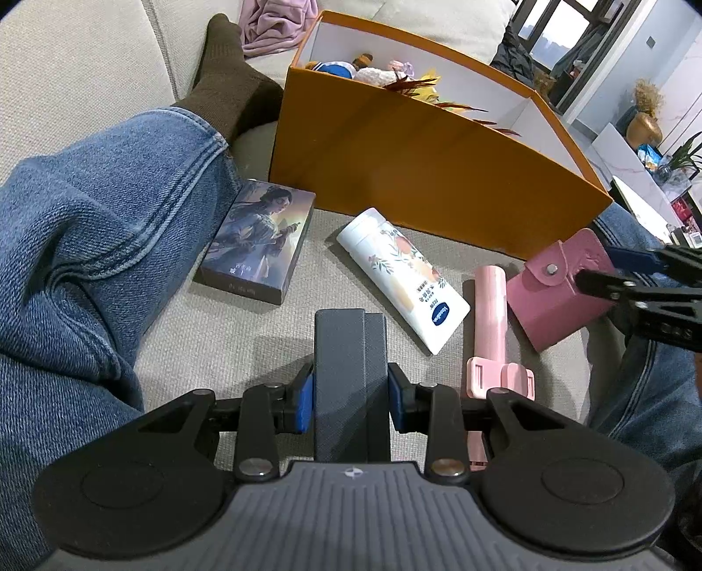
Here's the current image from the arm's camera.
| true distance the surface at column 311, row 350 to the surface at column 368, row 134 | 0.145 meters |
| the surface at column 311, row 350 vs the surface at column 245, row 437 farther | the surface at column 311, row 350 |
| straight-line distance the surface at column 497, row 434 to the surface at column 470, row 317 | 0.190 meters |
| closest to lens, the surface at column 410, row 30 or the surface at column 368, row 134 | the surface at column 368, row 134 |
